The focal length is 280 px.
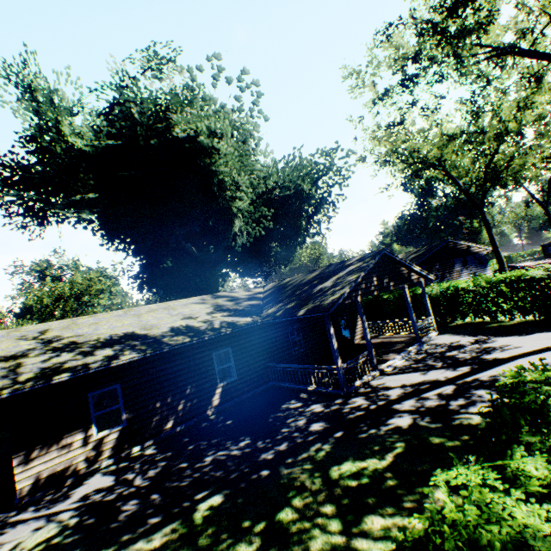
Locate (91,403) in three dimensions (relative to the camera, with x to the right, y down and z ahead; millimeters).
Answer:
(-6646, 4622, 9961)

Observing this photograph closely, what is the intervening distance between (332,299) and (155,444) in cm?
910

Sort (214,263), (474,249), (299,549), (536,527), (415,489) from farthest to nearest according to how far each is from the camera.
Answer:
(474,249), (214,263), (415,489), (299,549), (536,527)

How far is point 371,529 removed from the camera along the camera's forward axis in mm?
5012

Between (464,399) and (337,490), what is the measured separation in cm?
542

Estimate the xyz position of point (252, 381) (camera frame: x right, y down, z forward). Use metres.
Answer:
(-1.18, 5.51, 14.27)

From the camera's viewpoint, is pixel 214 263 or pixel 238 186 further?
pixel 214 263

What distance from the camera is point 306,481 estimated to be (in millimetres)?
6680

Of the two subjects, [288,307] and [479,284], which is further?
[479,284]

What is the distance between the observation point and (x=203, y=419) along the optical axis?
1227cm

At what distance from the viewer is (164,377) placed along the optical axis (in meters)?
11.7

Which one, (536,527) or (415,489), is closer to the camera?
(536,527)

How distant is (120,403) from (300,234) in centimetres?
2163

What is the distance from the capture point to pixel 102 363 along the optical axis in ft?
31.0

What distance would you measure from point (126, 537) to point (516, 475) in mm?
7704

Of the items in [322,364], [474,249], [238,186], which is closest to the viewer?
[322,364]

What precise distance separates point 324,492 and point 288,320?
10.7 metres

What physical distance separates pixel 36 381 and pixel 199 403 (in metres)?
6.08

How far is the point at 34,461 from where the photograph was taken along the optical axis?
8.76m

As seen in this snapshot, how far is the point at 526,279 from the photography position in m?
15.2

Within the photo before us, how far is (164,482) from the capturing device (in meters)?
8.02

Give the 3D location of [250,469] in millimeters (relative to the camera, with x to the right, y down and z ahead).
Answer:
(-710, 5426, 7699)

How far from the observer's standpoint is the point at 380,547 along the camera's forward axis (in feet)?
15.2
